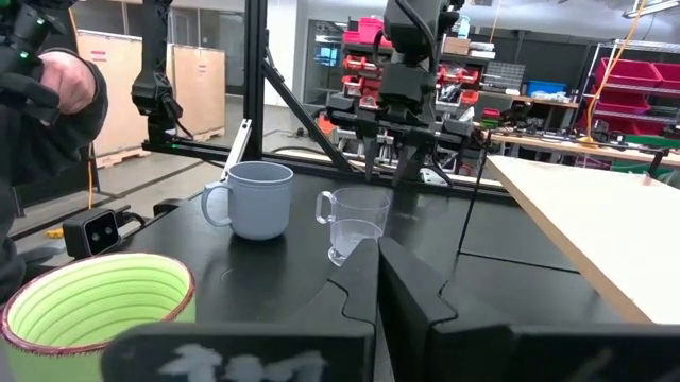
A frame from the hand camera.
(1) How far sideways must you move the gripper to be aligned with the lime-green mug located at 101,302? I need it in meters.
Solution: Best guess: 0.163 m to the left.
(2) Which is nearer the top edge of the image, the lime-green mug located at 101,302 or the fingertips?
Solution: The fingertips are nearer the top of the image than the lime-green mug located at 101,302.
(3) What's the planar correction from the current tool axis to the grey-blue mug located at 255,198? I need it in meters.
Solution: It's 0.121 m to the left and 0.106 m down in the gripper's frame.
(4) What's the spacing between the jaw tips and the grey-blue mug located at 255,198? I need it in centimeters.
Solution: Distance is 35.1 cm.
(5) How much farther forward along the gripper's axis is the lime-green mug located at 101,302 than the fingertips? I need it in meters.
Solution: About 0.082 m, forward only.
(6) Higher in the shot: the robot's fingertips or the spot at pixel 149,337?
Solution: In the shot, the robot's fingertips appear higher than the spot at pixel 149,337.
